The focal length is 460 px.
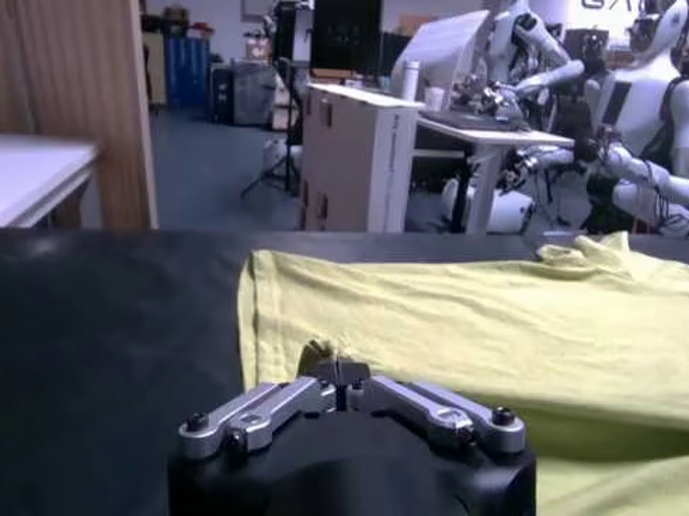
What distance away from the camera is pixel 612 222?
2.143 meters

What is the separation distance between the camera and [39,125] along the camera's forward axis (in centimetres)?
112.5

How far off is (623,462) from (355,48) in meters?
2.055

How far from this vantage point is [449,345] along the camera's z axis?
1.188 feet

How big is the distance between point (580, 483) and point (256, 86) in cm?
575.9

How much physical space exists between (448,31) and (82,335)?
265.1cm

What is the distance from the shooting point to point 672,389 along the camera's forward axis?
33.7 cm

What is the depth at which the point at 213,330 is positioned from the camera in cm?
35.5

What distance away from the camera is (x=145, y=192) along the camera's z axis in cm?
96.2

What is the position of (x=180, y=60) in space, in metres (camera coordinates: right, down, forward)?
(-2.443, -2.922, 6.693)

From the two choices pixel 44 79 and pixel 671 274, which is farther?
pixel 44 79

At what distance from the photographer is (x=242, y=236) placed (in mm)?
525

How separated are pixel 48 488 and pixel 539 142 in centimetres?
147.5

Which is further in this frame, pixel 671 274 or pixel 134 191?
pixel 134 191

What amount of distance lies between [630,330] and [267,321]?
0.312 m

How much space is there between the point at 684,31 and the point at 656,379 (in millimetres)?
2331

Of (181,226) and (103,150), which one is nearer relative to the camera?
(103,150)

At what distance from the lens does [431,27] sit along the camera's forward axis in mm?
2782

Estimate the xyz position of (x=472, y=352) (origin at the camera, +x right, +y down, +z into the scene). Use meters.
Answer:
(0.096, 0.072, 0.355)

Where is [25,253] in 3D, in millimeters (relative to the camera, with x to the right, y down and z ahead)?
(-318, -5, 439)

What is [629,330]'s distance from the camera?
410mm

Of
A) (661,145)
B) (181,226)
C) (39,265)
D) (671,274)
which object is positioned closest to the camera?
(39,265)

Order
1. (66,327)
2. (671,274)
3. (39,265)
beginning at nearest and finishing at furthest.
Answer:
1. (66,327)
2. (39,265)
3. (671,274)
